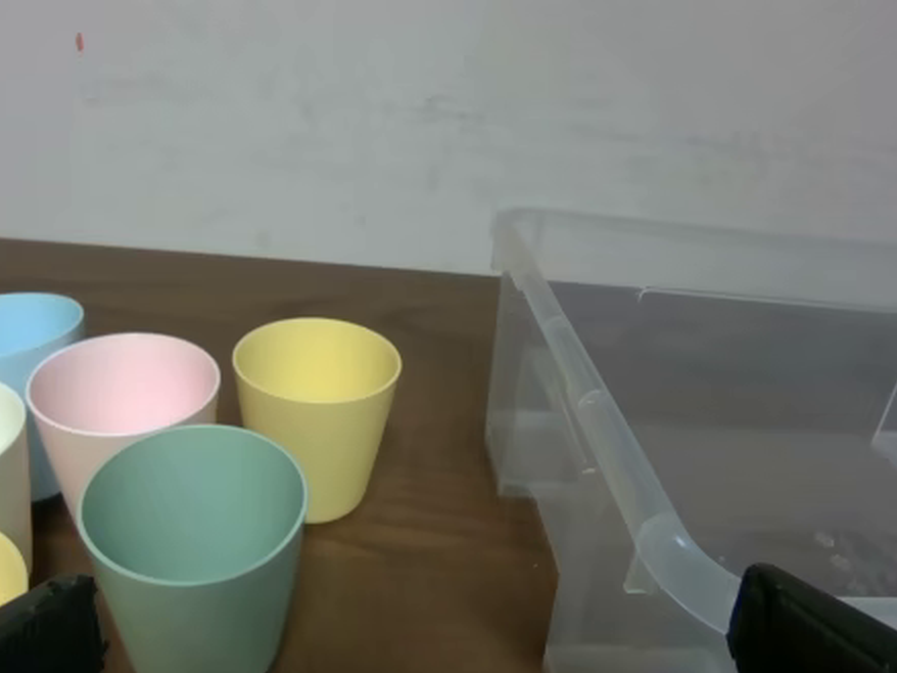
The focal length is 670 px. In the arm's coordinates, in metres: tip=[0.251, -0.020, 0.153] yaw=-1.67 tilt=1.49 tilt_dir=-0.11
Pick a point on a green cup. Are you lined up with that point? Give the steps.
Green cup: pixel (197, 553)
Going straight down, the gripper lands: below the picture
Offset right in the picture ≈ -0.067 m
Offset up in the picture ≈ 0.134 m
Picture right, in the arm's axes = (cos(yaw), sin(yaw)) = (cos(-1.67), sin(-1.67)) = (-0.099, -0.995)
Picture up, in the arm's axes = (-sin(yaw), cos(yaw)) = (0.995, -0.099)
Move = offset right × picture right + offset up × picture up = -0.067 × (-0.099, -0.995) + 0.134 × (0.995, -0.099) = (0.140, 0.053) m
Goal = tip + move = (0.251, -0.020) + (0.140, 0.053) = (0.391, 0.033) m
Distance to move = √(0.140² + 0.053²) = 0.150 m
Lined up (within 0.02 m)? 0.150 ≥ 0.02, so no
